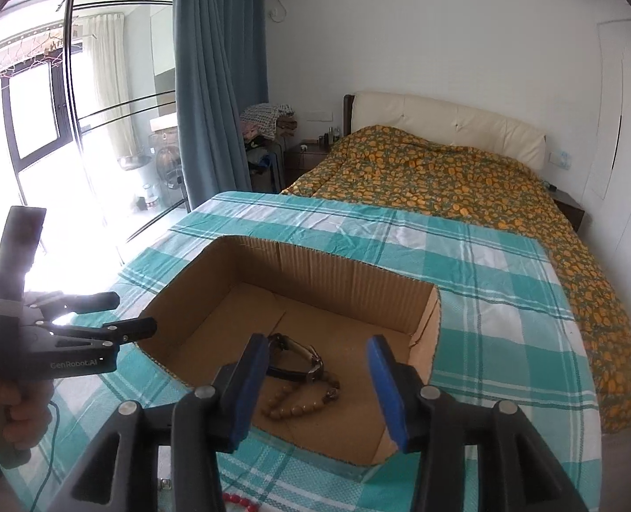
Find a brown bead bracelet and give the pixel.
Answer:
[297, 402]

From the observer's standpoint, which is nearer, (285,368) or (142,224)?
(285,368)

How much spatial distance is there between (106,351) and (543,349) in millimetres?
489

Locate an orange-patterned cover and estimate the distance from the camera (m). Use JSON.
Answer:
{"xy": [453, 175], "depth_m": 1.618}

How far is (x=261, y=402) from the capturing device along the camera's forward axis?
256mm

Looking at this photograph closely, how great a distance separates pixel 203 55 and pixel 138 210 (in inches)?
77.84

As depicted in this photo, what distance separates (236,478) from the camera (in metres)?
0.19

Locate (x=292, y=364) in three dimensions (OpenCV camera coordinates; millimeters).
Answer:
(-27, 124, 291)

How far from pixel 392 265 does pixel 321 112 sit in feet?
7.35

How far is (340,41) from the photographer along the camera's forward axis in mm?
1778

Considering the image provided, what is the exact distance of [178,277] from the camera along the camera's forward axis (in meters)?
0.31

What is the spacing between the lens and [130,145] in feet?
7.75

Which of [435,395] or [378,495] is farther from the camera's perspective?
[378,495]

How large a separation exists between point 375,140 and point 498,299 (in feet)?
5.69

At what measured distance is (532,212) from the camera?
124.2 centimetres

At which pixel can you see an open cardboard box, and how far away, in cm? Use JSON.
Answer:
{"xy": [216, 289], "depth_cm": 37.1}

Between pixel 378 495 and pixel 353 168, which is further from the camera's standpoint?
pixel 353 168

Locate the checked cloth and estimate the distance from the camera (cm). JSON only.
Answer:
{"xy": [498, 316], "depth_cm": 33.3}

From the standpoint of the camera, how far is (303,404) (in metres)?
0.25

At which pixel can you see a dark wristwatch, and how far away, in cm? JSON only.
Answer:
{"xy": [297, 360], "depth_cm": 29.5}

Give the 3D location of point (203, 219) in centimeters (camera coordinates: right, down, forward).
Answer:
(-27.2, -9.2, 62.0)

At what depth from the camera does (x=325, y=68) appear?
6.495 feet
